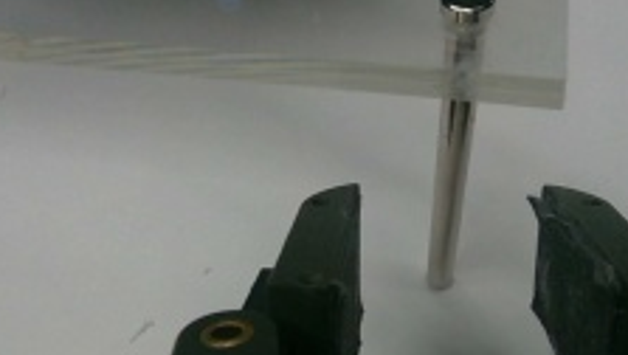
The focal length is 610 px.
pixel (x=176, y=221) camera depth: 6.3 in
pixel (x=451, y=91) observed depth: 3.1 in
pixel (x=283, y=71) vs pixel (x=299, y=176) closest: Pixel (x=283, y=71)
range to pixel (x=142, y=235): 6.3 in
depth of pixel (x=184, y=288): 5.9 in
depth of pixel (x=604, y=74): 6.3 in
